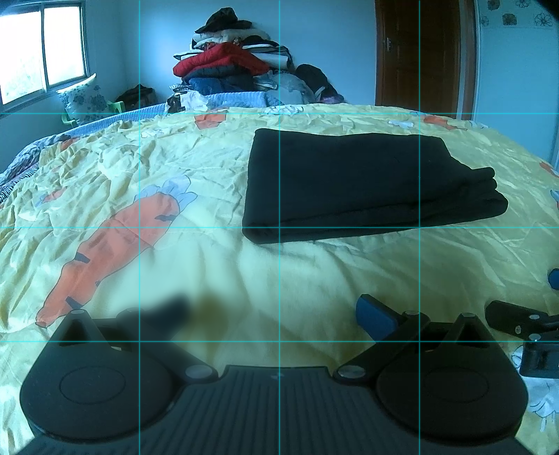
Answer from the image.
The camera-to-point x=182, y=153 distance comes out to 37.9 cm.
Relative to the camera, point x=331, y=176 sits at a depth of 24.1 cm.
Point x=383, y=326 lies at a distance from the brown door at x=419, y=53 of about 257.6 cm.
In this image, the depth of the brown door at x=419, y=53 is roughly 163.4 cm.
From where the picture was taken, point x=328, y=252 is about 18.0 cm away.
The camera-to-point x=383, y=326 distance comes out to 10.4 cm.
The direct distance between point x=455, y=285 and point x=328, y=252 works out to 9.6 cm.
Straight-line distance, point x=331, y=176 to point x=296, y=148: 7.7 cm.
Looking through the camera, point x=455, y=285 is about 14.5 cm away.
